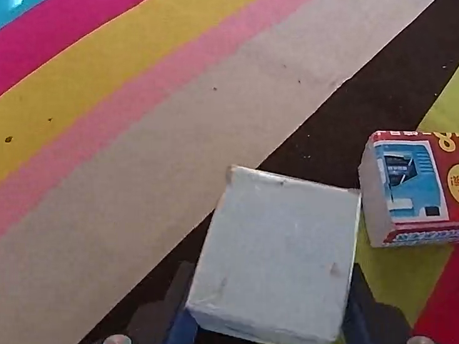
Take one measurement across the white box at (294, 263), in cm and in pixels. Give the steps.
Actual size ≈ 4.0 cm
Endpoints: (203, 245), (350, 275)
Apparent size = √((350 - 203)² + (275 - 245)²) = 150 px
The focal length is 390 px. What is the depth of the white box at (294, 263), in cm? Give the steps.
Depth = focal length · actual size / apparent size = 390 · 4.0 / 150 = 10.4 cm
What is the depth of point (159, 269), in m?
0.131
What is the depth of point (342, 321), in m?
0.099
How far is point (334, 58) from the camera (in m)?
0.202
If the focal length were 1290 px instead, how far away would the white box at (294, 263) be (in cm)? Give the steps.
Depth = focal length · actual size / apparent size = 1290 · 4.0 / 150 = 34.4 cm
